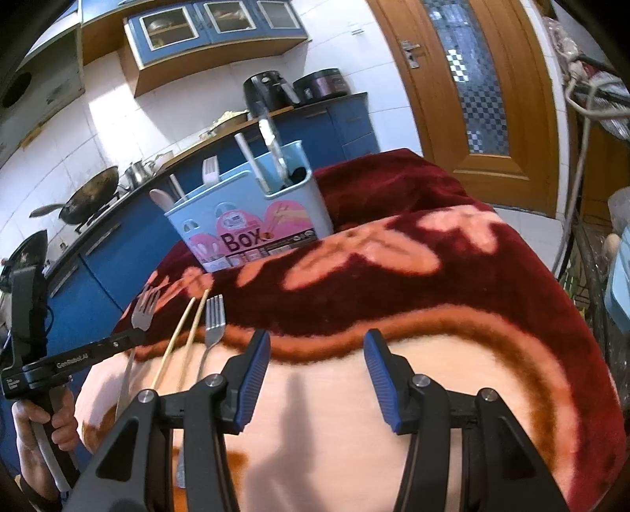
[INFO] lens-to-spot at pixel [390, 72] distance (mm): 981
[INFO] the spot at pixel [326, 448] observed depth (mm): 100
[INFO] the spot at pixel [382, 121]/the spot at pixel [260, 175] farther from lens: spot at pixel [382, 121]
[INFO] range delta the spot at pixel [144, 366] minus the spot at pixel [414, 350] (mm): 77
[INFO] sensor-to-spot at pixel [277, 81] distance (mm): 954
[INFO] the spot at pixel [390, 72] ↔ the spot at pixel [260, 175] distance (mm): 1349
